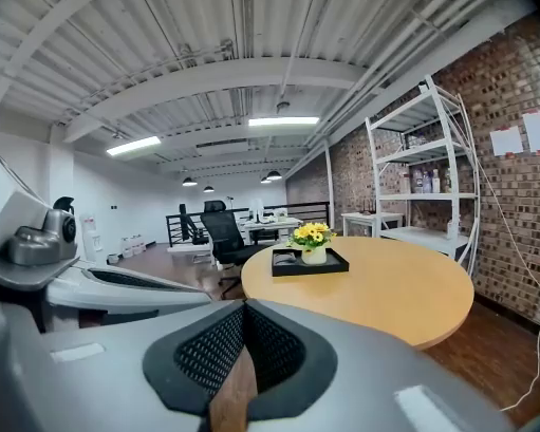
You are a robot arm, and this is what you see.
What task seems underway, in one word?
Unclear
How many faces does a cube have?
Six faces
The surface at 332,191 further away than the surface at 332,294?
Yes.
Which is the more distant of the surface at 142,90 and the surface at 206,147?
the surface at 206,147
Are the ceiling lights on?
Yes, they're lit.
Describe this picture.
A wide-angle view from a robot's gripper shows a workspace with a round wooden table, metal shelves against a brick wall, and desks and black chairs further back.
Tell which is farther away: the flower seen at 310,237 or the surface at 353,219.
The surface at 353,219, by depth.
